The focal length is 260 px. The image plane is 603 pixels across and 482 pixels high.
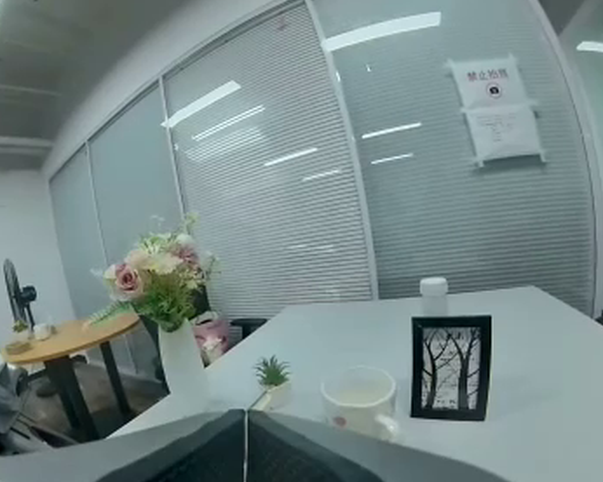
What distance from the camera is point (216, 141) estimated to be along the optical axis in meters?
1.483

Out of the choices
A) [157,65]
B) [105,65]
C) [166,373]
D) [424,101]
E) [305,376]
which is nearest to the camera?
[166,373]

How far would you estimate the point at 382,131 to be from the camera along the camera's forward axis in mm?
1206

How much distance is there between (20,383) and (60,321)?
338.8 centimetres

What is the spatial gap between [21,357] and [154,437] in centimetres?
153.9

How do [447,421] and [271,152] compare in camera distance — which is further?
[271,152]

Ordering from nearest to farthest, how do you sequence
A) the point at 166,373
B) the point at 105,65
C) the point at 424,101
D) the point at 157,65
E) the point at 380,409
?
the point at 380,409
the point at 166,373
the point at 424,101
the point at 157,65
the point at 105,65

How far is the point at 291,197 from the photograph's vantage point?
1359mm

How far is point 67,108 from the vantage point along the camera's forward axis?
2073 mm

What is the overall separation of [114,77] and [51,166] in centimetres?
148.1

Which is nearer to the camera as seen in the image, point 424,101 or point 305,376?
point 305,376

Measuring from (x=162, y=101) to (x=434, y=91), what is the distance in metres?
1.632

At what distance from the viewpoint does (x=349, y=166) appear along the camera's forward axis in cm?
125.6

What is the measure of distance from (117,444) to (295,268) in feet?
4.339

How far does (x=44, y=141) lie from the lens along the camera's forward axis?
85.31 inches

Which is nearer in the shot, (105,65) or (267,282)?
(267,282)

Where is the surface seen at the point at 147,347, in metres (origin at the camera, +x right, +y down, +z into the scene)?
(-1.332, 0.913, 1.912)

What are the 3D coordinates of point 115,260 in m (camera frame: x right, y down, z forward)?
(-1.595, 0.127, 1.926)

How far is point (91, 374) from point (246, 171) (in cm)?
264.2

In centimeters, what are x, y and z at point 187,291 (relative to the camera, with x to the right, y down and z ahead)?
(-16.3, 7.1, 34.8)

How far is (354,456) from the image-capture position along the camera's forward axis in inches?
2.50

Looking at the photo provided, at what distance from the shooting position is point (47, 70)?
6.219ft

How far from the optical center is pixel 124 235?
72.88 inches
